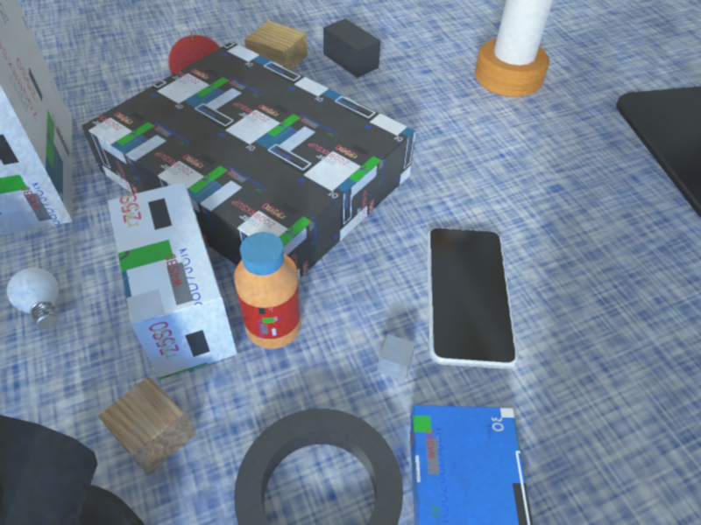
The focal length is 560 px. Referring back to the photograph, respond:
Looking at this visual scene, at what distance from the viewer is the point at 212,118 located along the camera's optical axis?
0.550m

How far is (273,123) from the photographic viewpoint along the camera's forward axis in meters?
0.547

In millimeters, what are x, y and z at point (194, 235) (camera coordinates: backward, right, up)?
(-428, -118, 20)

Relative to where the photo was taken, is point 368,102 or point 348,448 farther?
point 368,102

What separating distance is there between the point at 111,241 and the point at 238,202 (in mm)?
141

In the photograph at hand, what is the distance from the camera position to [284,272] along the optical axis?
40.6 centimetres

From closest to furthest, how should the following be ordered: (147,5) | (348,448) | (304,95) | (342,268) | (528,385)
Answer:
(348,448)
(528,385)
(342,268)
(304,95)
(147,5)

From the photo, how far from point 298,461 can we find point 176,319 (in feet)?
0.437

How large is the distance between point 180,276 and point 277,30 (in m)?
0.429

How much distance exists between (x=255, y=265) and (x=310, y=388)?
0.373 feet

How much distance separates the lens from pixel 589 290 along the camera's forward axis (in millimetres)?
505

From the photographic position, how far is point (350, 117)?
21.91 inches

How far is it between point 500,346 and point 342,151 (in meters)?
0.226

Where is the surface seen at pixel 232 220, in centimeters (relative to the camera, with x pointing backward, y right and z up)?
(-46.6, -9.8, 3.5)

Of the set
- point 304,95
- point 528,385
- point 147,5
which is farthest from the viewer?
point 147,5

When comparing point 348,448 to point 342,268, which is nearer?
point 348,448

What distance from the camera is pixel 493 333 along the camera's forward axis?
18.25 inches

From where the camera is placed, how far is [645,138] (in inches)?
24.78

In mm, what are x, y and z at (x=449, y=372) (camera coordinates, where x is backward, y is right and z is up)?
(-450, 79, -88)

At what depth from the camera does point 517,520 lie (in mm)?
356

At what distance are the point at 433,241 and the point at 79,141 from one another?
0.402 meters

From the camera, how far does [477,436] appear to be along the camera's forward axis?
1.278 ft
